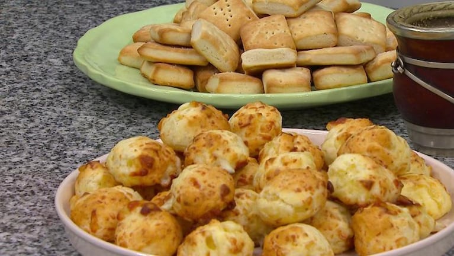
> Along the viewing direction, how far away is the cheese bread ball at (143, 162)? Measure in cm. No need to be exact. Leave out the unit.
73
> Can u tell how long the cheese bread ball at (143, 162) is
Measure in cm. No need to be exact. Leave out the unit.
4
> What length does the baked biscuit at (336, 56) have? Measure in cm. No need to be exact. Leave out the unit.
6
